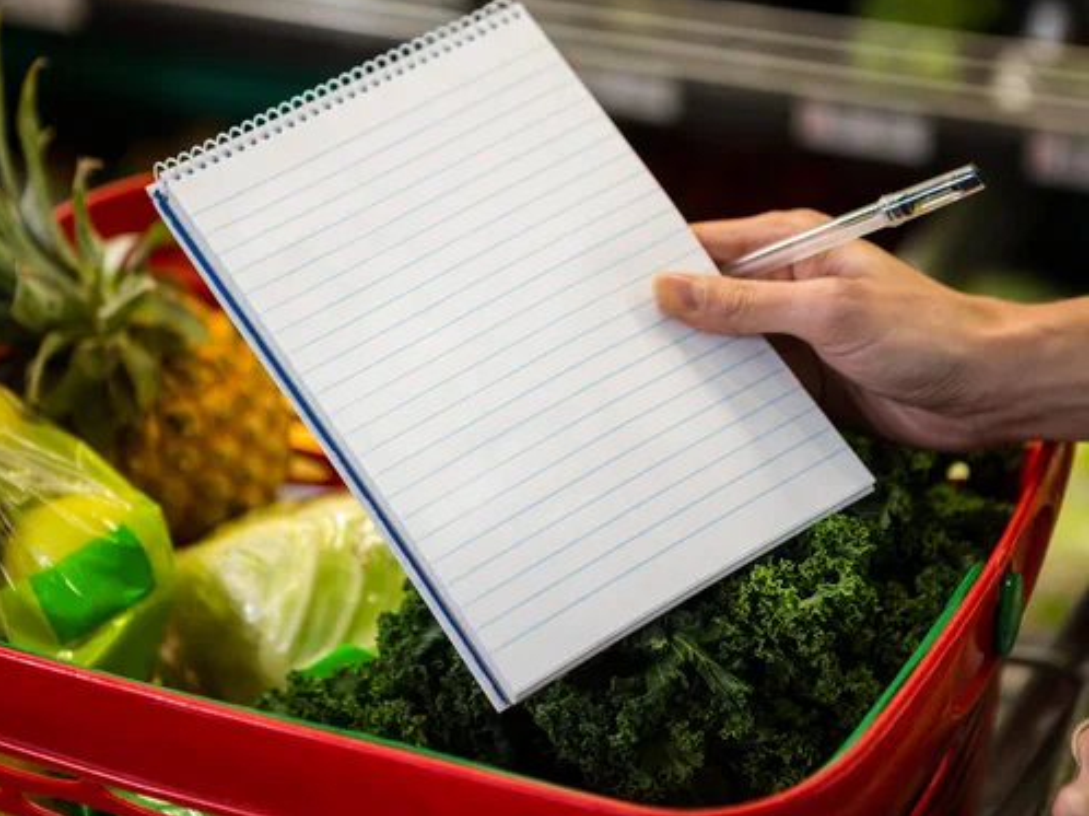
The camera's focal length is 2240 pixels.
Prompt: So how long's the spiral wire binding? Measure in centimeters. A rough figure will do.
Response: 13 cm

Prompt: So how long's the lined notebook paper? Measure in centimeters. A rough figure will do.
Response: 20 cm

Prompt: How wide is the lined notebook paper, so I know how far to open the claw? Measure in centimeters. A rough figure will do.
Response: 13 cm

